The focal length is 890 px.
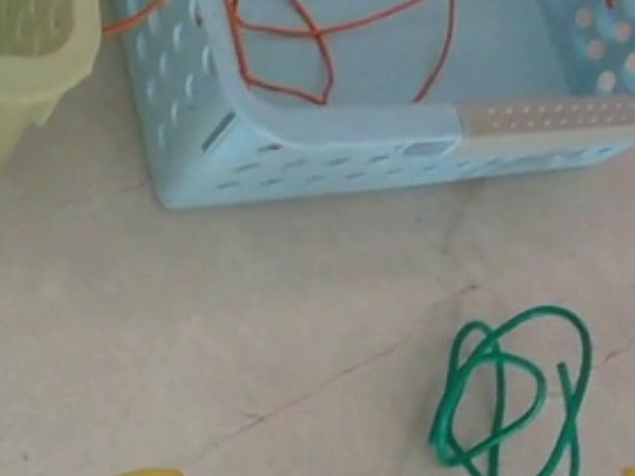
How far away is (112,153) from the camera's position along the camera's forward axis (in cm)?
27.7

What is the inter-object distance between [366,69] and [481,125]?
104 millimetres

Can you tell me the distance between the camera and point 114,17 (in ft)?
0.95

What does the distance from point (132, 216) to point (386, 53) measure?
0.395 ft

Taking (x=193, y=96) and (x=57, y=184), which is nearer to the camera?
(x=193, y=96)

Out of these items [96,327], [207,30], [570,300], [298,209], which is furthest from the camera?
[570,300]

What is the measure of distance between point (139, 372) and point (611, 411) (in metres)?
0.18

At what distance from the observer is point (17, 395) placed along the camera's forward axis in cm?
24.3

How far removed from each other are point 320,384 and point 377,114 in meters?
0.10

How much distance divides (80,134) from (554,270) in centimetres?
18.1

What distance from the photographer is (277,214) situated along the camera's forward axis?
296 mm

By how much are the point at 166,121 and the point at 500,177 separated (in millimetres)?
146

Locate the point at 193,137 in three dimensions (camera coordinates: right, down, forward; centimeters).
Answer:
(-3.2, -2.7, 23.7)

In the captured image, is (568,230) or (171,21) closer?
(171,21)

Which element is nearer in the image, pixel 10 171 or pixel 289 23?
pixel 10 171

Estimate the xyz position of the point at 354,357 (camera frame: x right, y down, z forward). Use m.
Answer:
(0.013, 0.038, 0.290)

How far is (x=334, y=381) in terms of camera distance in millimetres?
285

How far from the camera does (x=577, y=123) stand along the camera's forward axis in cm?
25.0

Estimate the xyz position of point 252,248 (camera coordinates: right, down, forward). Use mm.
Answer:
(-20, 3, 287)

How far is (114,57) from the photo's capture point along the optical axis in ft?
0.94

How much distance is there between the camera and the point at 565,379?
31.8 centimetres

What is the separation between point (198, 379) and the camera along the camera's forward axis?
266 millimetres

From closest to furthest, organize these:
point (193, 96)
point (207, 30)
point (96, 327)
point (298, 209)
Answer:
point (207, 30)
point (193, 96)
point (96, 327)
point (298, 209)
